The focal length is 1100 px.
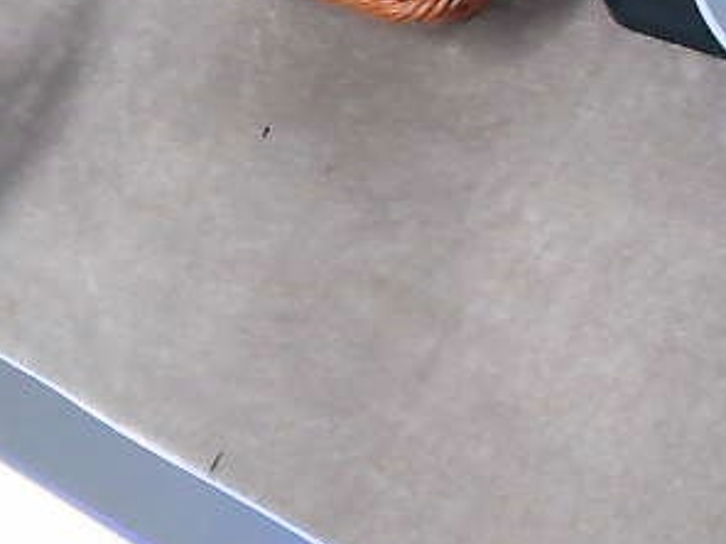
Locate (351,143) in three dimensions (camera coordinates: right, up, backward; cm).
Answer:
(-0.5, 5.7, -50.0)

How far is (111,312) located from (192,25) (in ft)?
0.49

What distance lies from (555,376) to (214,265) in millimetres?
174

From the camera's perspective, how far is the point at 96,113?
578mm

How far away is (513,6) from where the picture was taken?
487 mm

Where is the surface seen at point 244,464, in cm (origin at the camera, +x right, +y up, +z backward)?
(-5.0, -8.1, -46.5)

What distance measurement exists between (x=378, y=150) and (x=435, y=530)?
6.74 inches

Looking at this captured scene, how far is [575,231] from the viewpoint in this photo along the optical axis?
1.427ft

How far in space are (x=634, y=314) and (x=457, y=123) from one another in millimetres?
120

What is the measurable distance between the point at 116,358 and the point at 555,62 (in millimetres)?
237

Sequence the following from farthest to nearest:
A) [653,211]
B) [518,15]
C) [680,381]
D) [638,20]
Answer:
1. [518,15]
2. [638,20]
3. [653,211]
4. [680,381]

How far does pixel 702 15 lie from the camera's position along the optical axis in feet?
1.44

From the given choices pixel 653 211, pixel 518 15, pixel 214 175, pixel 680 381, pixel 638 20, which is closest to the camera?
pixel 680 381

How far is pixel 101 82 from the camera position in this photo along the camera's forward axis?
584 millimetres

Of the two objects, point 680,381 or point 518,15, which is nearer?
point 680,381

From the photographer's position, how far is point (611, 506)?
38.9 cm

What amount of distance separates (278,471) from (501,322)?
0.368ft

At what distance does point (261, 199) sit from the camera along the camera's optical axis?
0.51 metres

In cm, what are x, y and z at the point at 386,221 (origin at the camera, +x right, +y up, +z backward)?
(1.0, 2.1, -47.7)

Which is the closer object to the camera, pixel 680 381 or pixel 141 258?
pixel 680 381

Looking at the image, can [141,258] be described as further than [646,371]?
Yes

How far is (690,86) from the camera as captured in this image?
43.6cm

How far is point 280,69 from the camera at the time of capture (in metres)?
0.53
